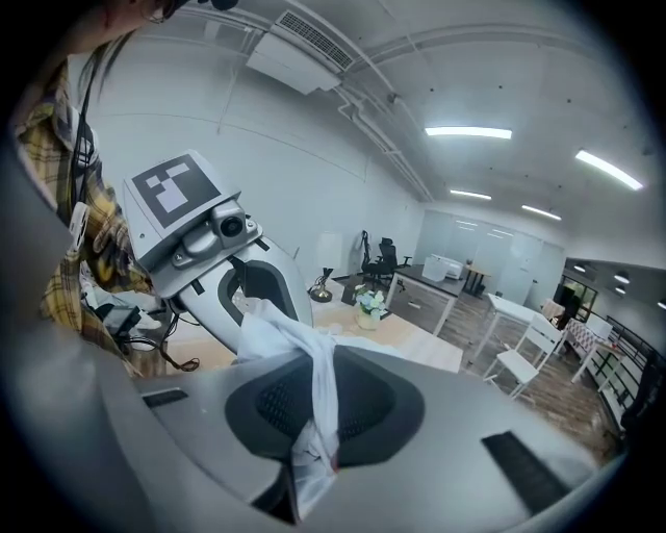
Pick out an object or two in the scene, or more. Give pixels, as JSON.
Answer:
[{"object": "fabric", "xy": [324, 377]}]

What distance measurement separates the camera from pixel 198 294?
8.9 centimetres

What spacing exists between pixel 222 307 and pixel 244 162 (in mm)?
2027

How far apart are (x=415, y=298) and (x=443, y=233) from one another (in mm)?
3338

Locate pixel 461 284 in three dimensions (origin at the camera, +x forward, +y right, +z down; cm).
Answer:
(176.5, 174.4, 25.7)

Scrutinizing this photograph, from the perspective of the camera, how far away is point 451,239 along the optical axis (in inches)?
183.46

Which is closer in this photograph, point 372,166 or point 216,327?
point 216,327

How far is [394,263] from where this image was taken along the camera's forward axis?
3.525m

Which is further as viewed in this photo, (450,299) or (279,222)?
(279,222)

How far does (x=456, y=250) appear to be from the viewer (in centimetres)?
453.2

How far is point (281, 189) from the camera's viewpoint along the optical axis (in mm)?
1872

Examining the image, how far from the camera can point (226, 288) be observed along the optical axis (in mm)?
105

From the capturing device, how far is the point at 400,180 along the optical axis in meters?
3.792

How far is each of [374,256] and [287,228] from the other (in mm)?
2510

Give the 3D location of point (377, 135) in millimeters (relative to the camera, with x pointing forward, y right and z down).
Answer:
(2111, 740, -2155)

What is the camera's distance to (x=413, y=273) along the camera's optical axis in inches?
73.10

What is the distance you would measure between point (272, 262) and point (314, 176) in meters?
2.399

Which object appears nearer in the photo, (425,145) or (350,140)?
(350,140)
